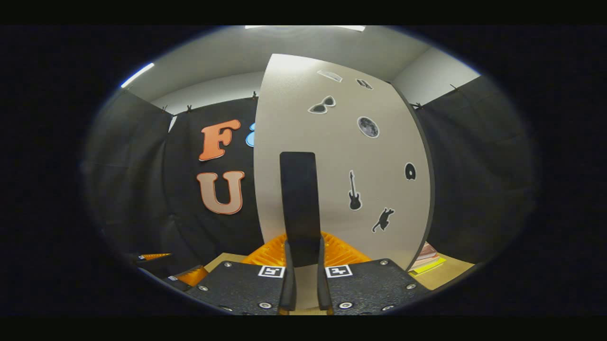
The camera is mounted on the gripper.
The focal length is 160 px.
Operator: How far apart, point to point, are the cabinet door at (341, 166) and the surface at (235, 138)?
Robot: The estimated distance from the surface at (235, 138) to the cabinet door at (341, 166) is 29.3 inches.
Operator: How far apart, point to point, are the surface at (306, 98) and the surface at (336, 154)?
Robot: The estimated distance from the surface at (336, 154) to the surface at (306, 98) is 3.8 inches.
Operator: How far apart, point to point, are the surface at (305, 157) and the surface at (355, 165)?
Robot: The estimated distance from the surface at (355, 165) to the surface at (305, 157) is 2.9 inches.
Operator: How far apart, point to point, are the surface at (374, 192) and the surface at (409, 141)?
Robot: The estimated distance from the surface at (409, 141) to the surface at (374, 192) is 4.9 inches.
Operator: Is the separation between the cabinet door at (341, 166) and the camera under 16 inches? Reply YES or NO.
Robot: YES
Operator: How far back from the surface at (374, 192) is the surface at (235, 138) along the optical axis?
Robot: With the surface at (374, 192) set to zero depth, the surface at (235, 138) sits at 22.4 inches.
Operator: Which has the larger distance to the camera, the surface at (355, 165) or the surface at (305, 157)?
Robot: Looking at the surface at (355, 165) and the surface at (305, 157), the one further back is the surface at (355, 165).
